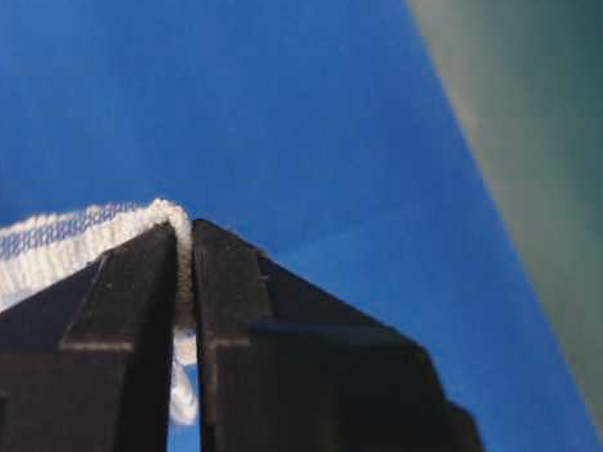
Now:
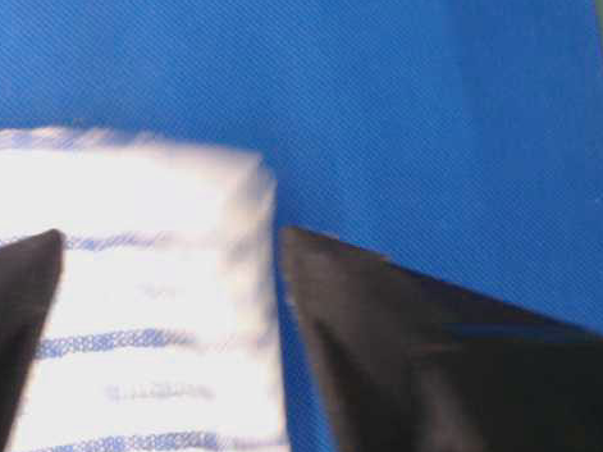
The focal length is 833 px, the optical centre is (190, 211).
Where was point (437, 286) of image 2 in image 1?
on the gripper
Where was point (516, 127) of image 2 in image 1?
out of view
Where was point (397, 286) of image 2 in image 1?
on the gripper
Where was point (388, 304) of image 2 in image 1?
on the gripper
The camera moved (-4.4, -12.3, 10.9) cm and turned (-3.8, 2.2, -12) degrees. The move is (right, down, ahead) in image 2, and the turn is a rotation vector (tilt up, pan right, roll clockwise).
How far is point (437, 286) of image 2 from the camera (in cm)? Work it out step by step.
Same point in image 1: it moves with the camera, so can't triangulate
Depth by eye ≈ 11.3 cm
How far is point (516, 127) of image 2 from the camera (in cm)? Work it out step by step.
Same point in image 1: out of view, so can't triangulate
Depth by eye ≈ 26.3 cm
